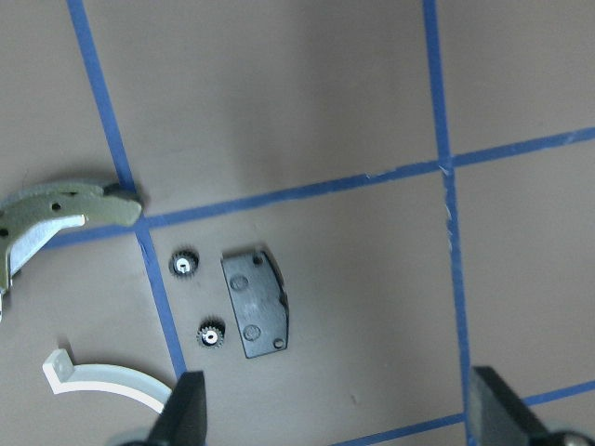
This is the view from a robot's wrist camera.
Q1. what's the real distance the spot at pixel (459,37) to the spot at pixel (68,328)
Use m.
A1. Around 0.43 m

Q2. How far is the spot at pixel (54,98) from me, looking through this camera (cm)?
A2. Around 34 cm

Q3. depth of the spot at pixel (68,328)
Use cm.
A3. Around 39 cm

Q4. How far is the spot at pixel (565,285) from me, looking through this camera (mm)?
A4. Around 444 mm

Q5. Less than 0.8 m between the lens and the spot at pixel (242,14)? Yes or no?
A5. Yes

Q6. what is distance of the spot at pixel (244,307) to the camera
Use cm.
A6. Around 39 cm

